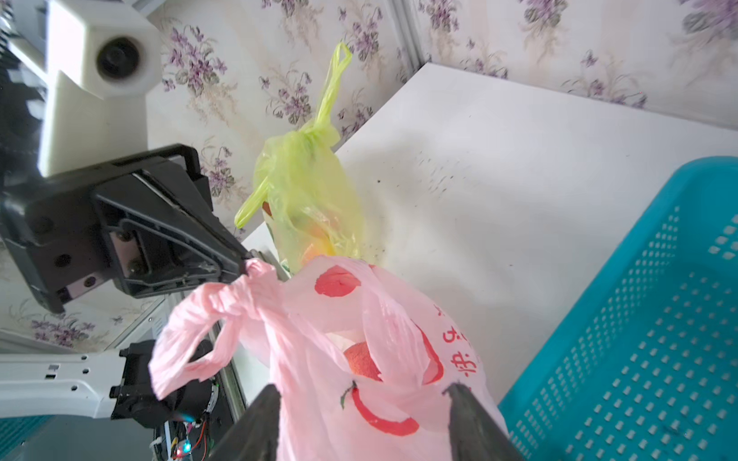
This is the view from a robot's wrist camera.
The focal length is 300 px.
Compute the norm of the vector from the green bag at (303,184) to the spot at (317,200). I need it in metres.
~0.029 metres.
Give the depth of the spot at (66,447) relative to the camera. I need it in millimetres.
~555 millimetres.
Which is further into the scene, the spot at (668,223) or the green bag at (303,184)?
The green bag at (303,184).
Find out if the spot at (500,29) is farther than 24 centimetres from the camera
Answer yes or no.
Yes.
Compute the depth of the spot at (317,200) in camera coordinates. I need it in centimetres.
~43.6 centimetres.
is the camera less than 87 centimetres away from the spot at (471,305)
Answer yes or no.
Yes.
